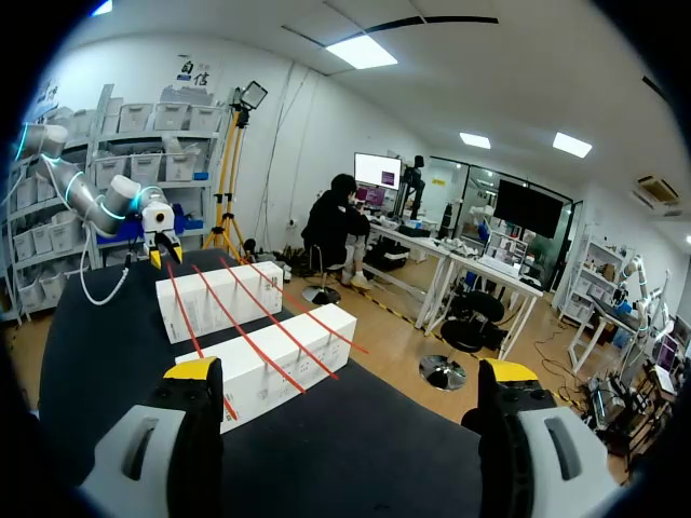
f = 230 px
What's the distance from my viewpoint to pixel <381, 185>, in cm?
247.2 cm.
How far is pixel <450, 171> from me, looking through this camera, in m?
5.029 m.
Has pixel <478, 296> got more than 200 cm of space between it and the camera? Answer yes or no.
No.
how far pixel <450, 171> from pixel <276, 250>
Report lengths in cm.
460.4 cm.
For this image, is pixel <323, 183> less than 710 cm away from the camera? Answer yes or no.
Yes.
